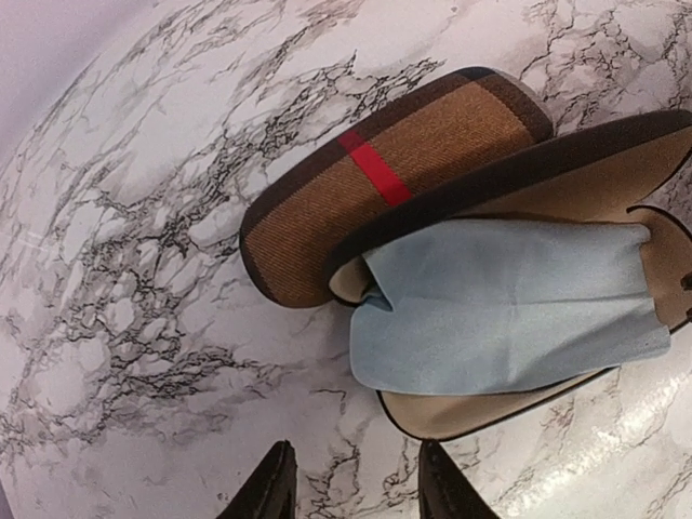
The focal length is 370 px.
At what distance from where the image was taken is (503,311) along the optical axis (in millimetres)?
136

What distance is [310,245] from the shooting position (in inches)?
5.62

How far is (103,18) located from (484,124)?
18.30 inches

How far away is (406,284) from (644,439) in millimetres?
141

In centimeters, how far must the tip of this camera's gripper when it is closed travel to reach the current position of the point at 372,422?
6.6

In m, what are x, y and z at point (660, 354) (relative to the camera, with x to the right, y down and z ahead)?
(0.139, 0.039, 0.121)

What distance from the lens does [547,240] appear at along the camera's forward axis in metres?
0.131

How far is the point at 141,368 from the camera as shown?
0.633ft

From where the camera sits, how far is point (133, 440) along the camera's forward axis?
0.183 metres

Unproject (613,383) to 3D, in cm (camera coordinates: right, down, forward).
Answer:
(12.0, 5.3, 13.3)

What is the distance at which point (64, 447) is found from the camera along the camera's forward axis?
0.647 ft

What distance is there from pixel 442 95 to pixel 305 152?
85mm

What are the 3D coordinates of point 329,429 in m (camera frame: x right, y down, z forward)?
(-0.011, 0.076, 0.160)

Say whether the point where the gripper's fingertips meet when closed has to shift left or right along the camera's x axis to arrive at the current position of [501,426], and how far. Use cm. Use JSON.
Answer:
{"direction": "right", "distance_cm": 6.5}

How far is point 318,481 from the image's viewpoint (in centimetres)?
15.5

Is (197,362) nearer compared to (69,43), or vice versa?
(197,362)

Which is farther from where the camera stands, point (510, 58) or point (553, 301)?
point (510, 58)

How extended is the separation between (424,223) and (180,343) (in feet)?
0.509

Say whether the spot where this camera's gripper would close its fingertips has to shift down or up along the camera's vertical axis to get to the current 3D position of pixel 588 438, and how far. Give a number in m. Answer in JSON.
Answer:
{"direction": "down", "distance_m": 0.025}

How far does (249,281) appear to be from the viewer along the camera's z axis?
188 millimetres

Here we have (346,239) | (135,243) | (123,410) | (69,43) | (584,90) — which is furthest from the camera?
(69,43)

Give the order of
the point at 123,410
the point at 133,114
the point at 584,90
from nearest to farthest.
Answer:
the point at 584,90 < the point at 123,410 < the point at 133,114

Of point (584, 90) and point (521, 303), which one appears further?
point (584, 90)

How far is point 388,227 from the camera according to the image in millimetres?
112

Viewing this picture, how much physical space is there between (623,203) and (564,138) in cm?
6.4

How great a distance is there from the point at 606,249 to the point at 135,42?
44.3 centimetres

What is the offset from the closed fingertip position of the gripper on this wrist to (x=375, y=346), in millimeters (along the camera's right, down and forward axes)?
(8, -23, 43)
